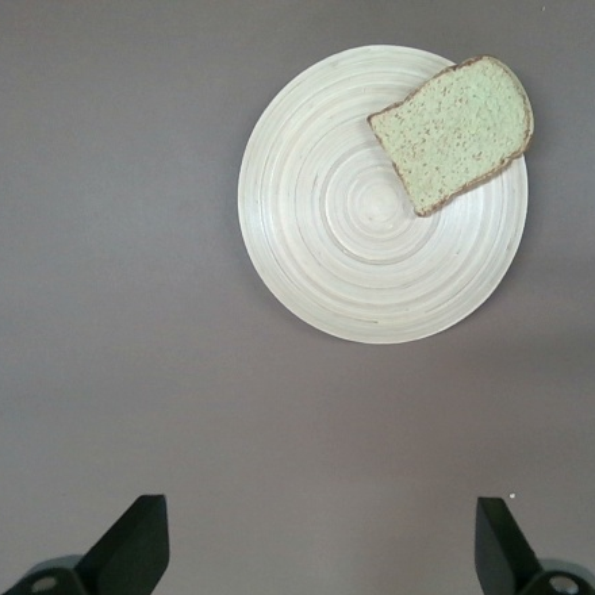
If I poke the bread at column 450, row 135 on its left side, will it slide toward the centre of the photo?
[A] no
[B] yes

A

Which side edge of the image is the bread at column 450, row 135 close to, left or right?
[A] right
[B] left

A

